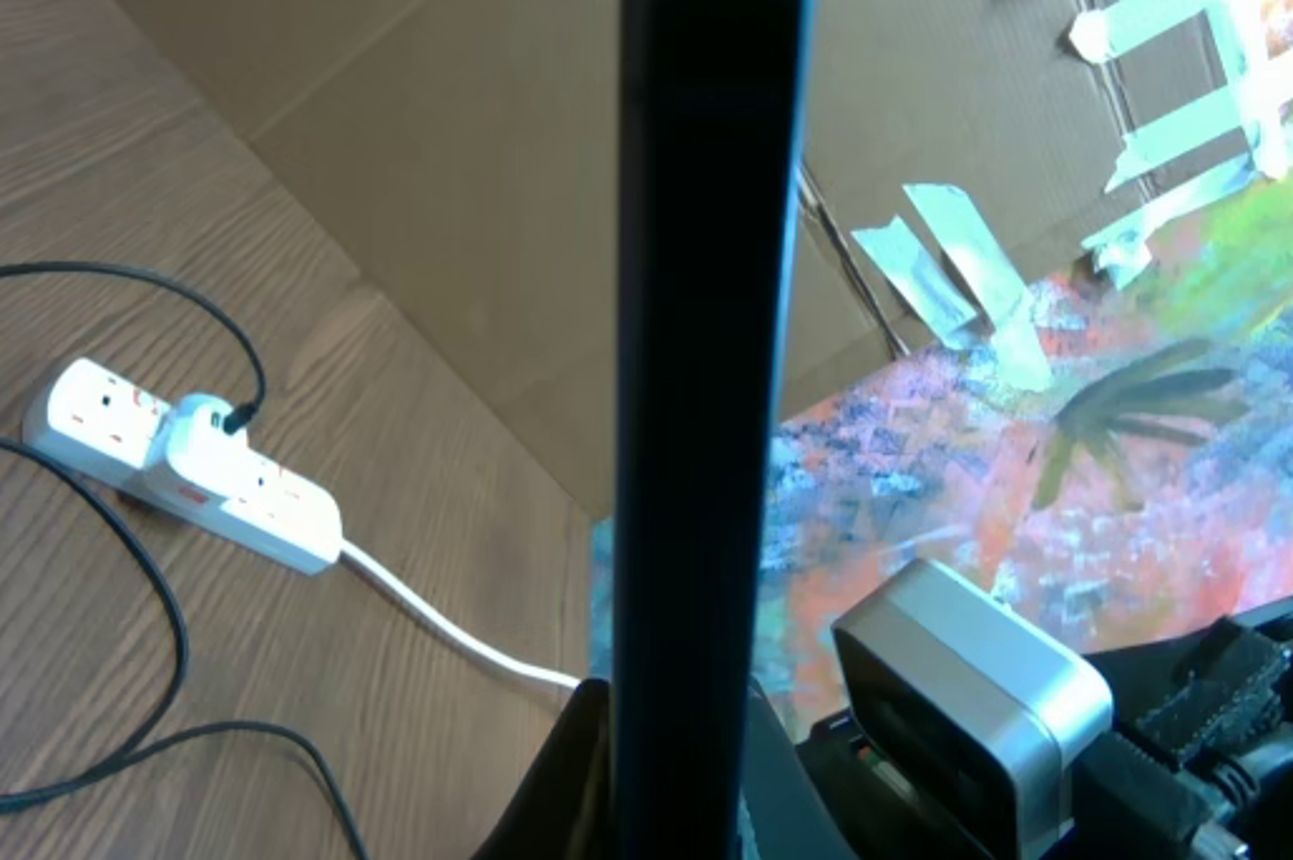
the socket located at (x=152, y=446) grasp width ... 7.2 centimeters
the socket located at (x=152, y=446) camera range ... 47.7 centimeters
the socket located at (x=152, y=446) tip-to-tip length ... 20.6 centimeters
